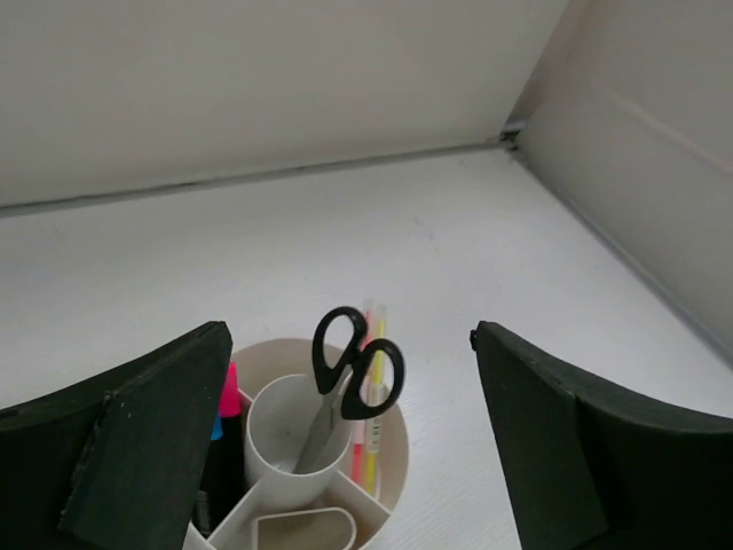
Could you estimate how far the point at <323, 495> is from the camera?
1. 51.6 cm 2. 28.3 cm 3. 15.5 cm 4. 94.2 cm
2. 28.3 cm
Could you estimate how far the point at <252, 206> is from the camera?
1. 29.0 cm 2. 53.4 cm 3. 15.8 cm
2. 53.4 cm
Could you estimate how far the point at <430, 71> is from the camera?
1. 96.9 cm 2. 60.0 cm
2. 60.0 cm
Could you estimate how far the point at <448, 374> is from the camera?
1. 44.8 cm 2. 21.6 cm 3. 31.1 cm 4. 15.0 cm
1. 44.8 cm
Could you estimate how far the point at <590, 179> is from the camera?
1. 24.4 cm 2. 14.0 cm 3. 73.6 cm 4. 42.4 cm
3. 73.6 cm
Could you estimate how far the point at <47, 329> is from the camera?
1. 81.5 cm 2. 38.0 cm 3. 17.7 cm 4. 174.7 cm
2. 38.0 cm
